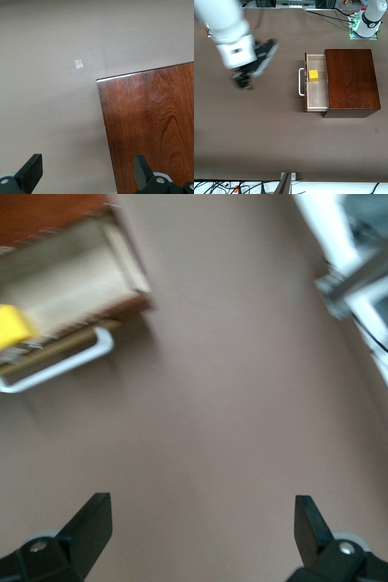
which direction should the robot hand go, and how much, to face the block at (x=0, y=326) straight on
27.8 cm left, 11.3 cm up
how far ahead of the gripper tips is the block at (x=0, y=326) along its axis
about 25.2 cm
